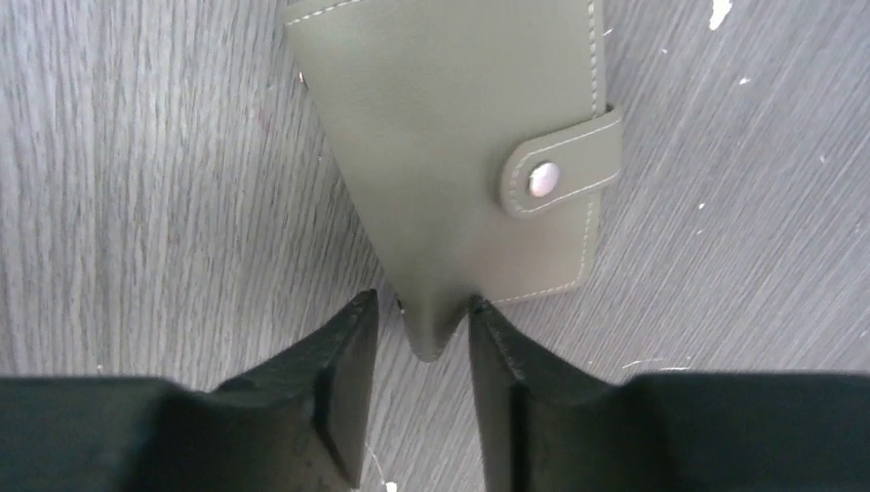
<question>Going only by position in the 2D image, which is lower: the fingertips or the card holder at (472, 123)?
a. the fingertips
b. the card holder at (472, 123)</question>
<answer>a</answer>
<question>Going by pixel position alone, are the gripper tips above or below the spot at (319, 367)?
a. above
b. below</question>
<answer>a</answer>
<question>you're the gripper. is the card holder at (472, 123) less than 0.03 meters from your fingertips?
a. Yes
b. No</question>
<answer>b</answer>
